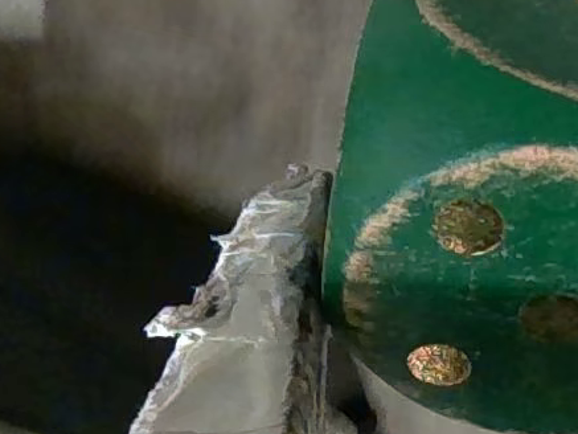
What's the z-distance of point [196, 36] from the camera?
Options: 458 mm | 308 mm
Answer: 458 mm
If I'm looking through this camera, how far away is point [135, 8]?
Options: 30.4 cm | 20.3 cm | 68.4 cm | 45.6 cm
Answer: 45.6 cm
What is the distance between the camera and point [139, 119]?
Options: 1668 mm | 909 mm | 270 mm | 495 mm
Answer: 495 mm
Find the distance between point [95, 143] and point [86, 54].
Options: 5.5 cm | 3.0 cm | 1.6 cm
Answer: 5.5 cm
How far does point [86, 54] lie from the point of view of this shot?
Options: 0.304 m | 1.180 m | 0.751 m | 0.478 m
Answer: 0.478 m
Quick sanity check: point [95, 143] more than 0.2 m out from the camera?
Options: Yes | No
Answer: Yes
